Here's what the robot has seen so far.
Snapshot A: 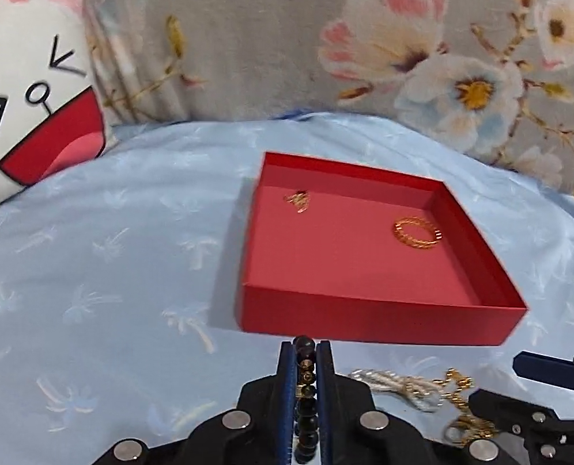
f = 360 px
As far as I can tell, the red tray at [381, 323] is 25.1 cm from the camera.
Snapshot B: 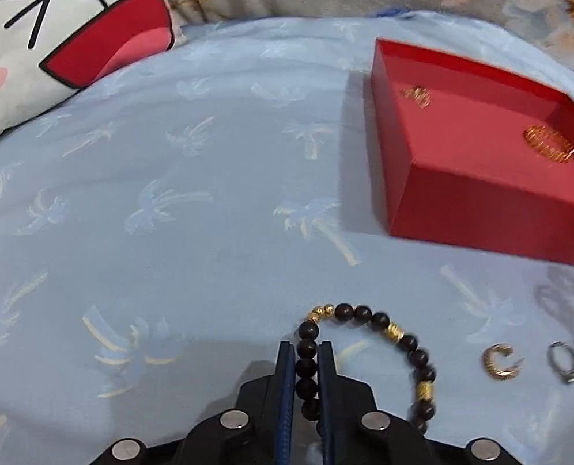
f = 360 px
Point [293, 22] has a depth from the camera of 41.8 cm.
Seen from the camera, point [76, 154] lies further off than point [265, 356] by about 10.4 cm.
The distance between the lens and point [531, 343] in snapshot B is 13.7 cm.
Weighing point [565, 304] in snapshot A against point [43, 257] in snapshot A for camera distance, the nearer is point [43, 257] in snapshot A.
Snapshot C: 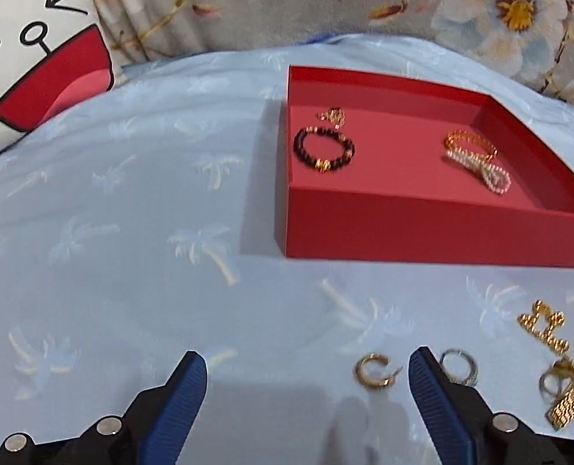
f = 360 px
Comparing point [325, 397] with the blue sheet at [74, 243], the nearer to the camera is point [325, 397].
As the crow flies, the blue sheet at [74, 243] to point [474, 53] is 55.6 cm.
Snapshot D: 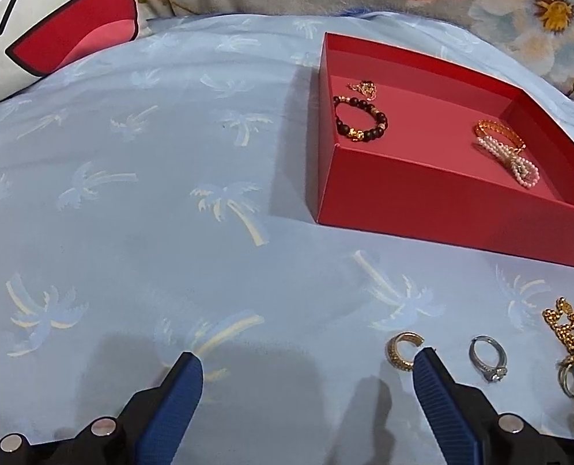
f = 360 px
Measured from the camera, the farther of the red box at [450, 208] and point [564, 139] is point [564, 139].
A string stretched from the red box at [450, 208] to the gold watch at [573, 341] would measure 11.1 cm.
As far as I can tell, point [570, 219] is 16.3 cm from the camera.
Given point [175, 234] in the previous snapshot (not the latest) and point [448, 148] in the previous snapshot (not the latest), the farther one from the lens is point [448, 148] in the previous snapshot (not the latest).
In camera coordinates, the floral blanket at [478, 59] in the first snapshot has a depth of 44.2 cm.
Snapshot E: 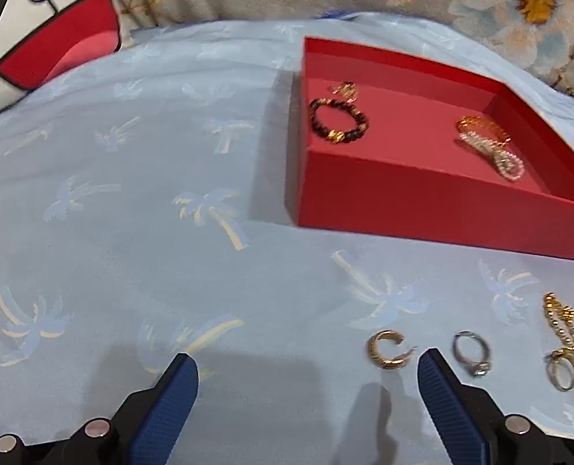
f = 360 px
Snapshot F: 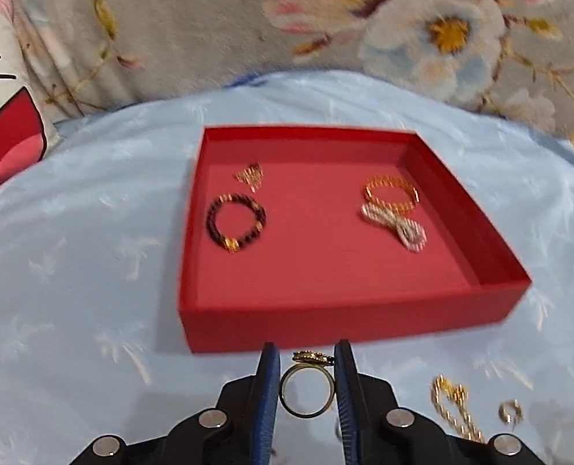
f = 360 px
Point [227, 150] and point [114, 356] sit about 24.6 cm from each other.
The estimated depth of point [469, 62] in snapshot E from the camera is 39.1 cm.
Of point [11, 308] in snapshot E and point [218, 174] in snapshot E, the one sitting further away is point [218, 174] in snapshot E.
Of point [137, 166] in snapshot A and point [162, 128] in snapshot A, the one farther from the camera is point [162, 128] in snapshot A.
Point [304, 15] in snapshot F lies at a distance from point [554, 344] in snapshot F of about 46.6 cm.
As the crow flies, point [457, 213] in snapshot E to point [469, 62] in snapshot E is 34.4 cm.
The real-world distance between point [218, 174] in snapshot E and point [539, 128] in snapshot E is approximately 30.4 cm.
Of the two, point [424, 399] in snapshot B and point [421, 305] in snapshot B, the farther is point [421, 305] in snapshot B.
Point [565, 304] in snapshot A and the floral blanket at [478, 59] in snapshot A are 37.8 cm apart.
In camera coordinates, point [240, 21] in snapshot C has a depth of 44.6 cm.
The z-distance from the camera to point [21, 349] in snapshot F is 19.3 cm.
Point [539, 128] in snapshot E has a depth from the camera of 27.5 cm.
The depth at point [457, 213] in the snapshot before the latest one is 17.6 cm.
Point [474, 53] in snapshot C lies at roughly 43.6 cm from the camera.
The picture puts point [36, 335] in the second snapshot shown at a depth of 13.2 cm.
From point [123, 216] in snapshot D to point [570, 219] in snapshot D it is 25.6 cm.
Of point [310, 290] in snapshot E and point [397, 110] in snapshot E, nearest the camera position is point [310, 290] in snapshot E.
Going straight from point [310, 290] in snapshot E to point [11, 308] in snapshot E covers 14.8 cm.
